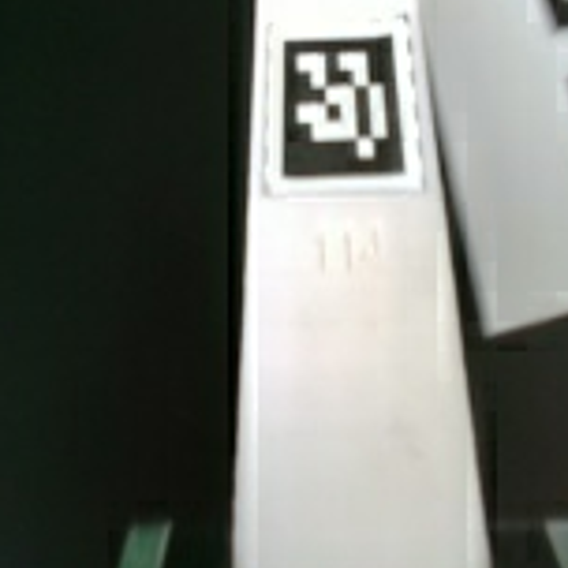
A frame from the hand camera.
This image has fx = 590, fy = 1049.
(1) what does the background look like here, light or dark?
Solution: It's mostly very dark, close to black.
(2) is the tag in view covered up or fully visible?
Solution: The tag is fully visible, with nothing covering it.
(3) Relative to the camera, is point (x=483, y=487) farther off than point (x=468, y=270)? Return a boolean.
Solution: False
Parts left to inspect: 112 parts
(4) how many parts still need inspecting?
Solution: There are 112 parts left to inspect.
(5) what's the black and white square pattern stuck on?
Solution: It's on the long white piece in the middle, near its upper end in the view.
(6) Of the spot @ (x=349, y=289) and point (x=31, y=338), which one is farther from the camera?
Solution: Point (x=31, y=338).
